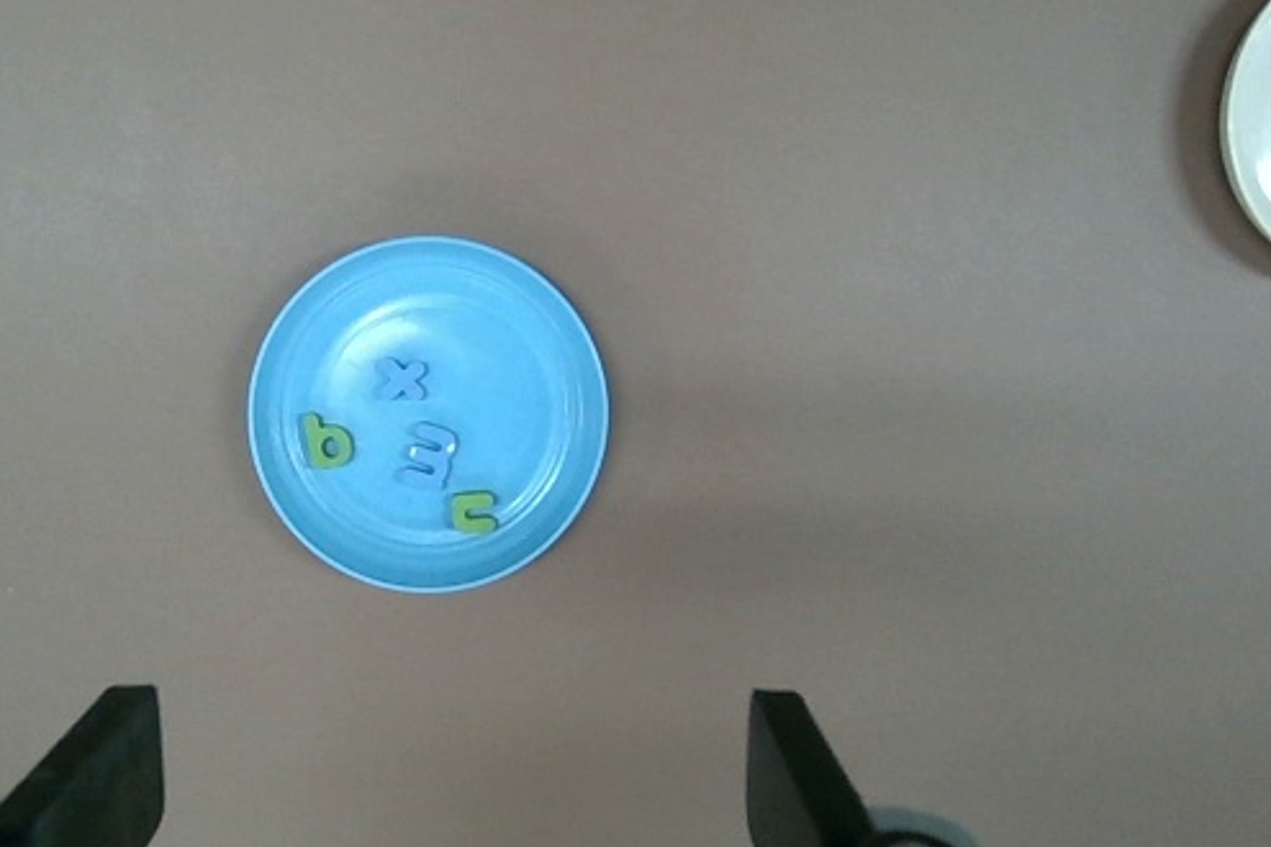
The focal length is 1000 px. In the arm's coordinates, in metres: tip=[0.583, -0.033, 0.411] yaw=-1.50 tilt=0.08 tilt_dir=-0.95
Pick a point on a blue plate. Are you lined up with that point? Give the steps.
Blue plate: pixel (424, 411)
Going straight down, the gripper lands at: (449, 448)
Gap right in the image ≈ -0.014 m
Gap up in the image ≈ 0.021 m
Image right, in the arm's axes = (cos(yaw), sin(yaw)) = (cos(-1.50), sin(-1.50)) = (0.071, -0.997)
Image up, in the arm's axes = (-sin(yaw), cos(yaw)) = (0.997, 0.071)
Move = gap right * image right + gap up * image up = -0.014 * (0.071, -0.997) + 0.021 * (0.997, 0.071) = (0.020, 0.015) m
Goal = tip + move = (0.583, -0.033) + (0.020, 0.015) = (0.603, -0.018) m
Length of the move = sqrt(0.020^2 + 0.015^2) = 0.025 m
Lined up (within 0.02 m)? 0.025 >= 0.02, so no
